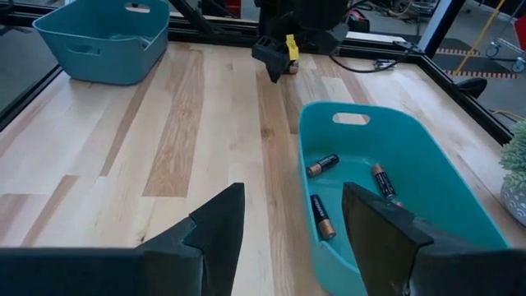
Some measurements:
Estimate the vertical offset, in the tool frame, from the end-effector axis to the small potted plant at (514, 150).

Shift 5.4 centimetres down.

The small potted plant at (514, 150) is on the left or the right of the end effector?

Confirmed: right.

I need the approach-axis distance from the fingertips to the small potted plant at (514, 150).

Roughly 19.1 centimetres.

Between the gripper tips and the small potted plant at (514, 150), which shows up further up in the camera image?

The small potted plant at (514, 150) is further up in the camera image.

